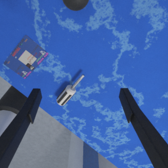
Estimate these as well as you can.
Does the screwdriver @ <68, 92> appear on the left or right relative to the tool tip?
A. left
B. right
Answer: A. left
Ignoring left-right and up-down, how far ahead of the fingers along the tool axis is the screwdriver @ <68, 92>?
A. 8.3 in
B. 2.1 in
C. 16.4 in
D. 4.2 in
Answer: D. 4.2 in
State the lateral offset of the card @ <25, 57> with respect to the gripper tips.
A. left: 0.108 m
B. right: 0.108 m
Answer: A. left: 0.108 m
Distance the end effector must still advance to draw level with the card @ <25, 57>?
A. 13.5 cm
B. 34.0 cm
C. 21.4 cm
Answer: A. 13.5 cm
